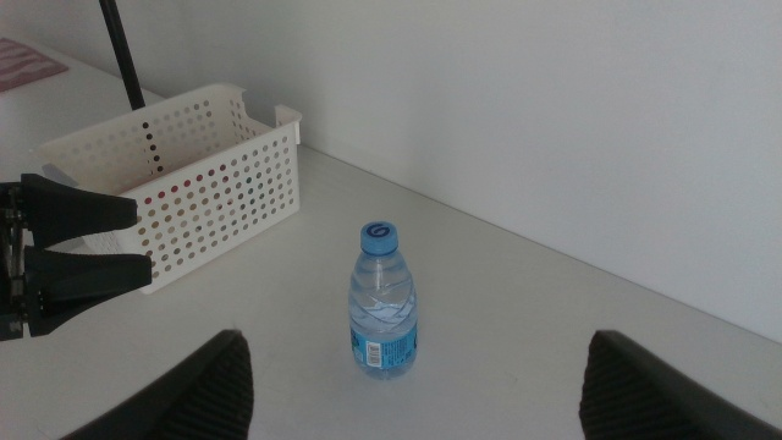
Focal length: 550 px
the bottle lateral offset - 10 mm to the left
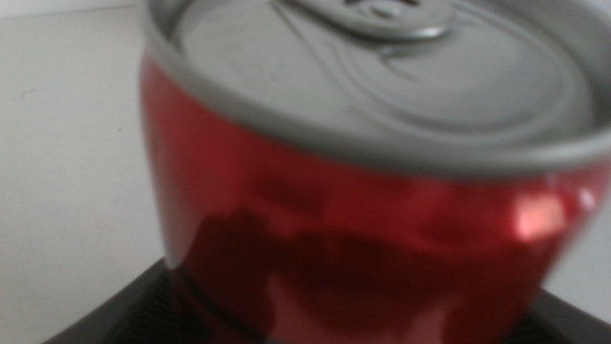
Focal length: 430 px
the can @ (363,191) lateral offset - 35 mm to the right
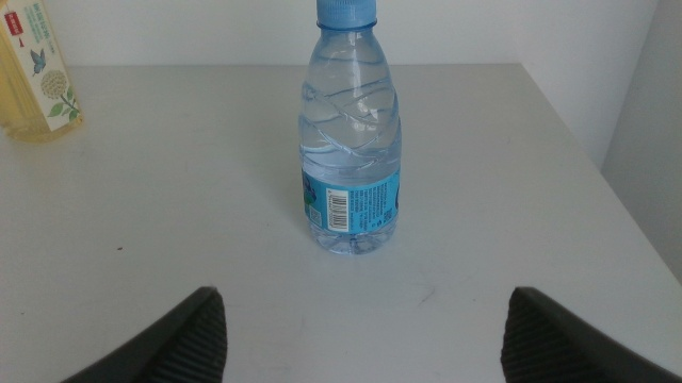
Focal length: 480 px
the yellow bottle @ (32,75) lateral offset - 284 mm to the left
